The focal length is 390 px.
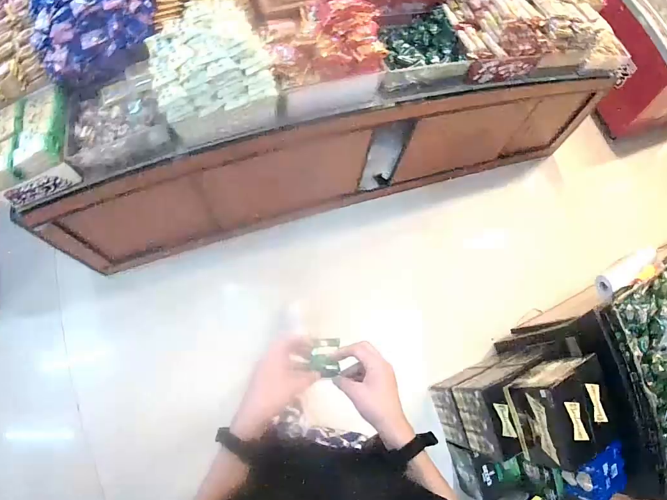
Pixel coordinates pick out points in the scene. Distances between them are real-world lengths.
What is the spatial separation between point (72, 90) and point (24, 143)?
225 millimetres

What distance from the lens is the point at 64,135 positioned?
0.853 metres

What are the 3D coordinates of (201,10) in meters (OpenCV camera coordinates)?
(-0.312, -0.589, 0.794)

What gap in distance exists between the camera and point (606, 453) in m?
0.795

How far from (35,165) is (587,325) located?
159.4 centimetres

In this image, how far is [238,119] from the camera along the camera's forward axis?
38.98 inches

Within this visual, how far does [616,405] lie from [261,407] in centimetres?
95.1

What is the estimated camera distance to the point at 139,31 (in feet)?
2.736

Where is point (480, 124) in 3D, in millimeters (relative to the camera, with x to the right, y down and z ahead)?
(612, -507, 1477)

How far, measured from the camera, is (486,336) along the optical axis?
7.117 ft

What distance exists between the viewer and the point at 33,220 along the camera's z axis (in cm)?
102.9

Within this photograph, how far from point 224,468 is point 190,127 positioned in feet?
2.685

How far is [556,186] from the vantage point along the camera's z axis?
2088mm

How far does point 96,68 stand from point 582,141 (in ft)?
8.258

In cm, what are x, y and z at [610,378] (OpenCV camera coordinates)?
(75.8, 35.0, 82.7)

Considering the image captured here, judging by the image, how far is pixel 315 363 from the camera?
21.61 inches

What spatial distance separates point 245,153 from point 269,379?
34.96 inches

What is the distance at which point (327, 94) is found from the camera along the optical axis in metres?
1.024
